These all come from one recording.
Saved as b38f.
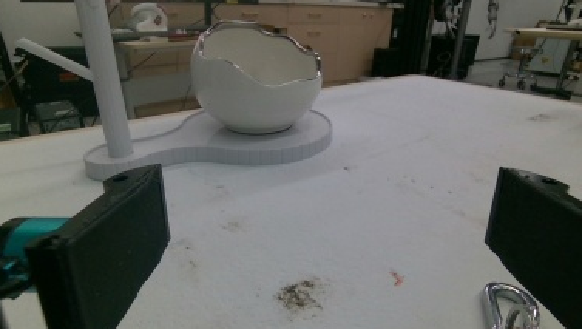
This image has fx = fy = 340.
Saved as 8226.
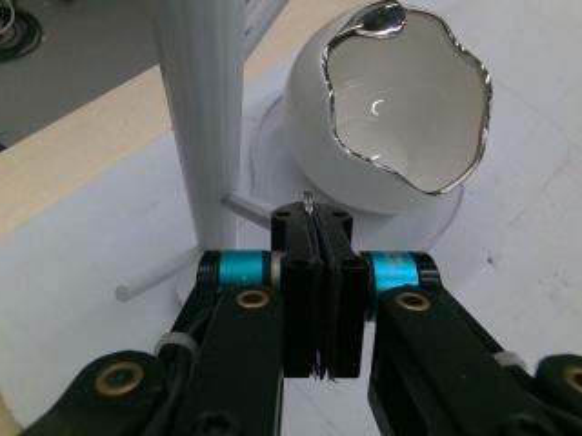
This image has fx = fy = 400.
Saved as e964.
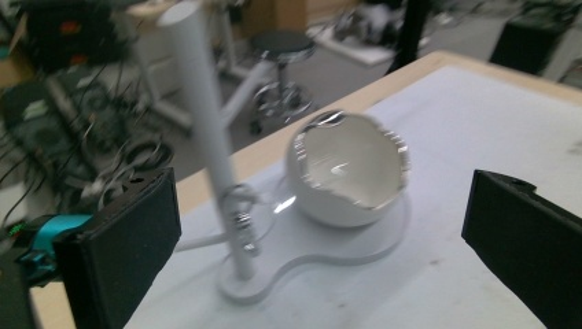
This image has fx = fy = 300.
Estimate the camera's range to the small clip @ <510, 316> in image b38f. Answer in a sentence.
It's roughly 6.3 inches from the lens.
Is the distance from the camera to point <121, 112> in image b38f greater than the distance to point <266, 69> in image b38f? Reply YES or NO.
NO.
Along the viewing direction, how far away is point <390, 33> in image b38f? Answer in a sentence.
I'd say 128.9 inches.
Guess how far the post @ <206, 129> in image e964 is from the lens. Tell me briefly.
Around 7.1 inches.
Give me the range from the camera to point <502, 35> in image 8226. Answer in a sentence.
That's 16.6 inches.
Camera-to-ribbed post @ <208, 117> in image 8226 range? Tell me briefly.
Approximately 4.0 inches.
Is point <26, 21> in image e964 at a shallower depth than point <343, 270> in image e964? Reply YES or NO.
NO.
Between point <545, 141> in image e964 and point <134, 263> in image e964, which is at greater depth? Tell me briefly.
Looks like point <545, 141> in image e964.
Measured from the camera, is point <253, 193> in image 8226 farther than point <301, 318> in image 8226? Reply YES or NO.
YES.
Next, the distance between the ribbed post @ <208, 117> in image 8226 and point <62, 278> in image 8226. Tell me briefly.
roughly 8.2 inches
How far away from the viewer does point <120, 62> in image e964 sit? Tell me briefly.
Maybe 84.1 inches.
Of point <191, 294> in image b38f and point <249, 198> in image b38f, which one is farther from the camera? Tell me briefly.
point <249, 198> in image b38f
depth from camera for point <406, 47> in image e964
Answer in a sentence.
I'd estimate 53.2 inches.
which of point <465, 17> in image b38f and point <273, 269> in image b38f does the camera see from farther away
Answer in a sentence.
The farther one is point <465, 17> in image b38f.
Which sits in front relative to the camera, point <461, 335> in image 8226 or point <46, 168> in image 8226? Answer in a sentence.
It looks like point <461, 335> in image 8226 is nearer.
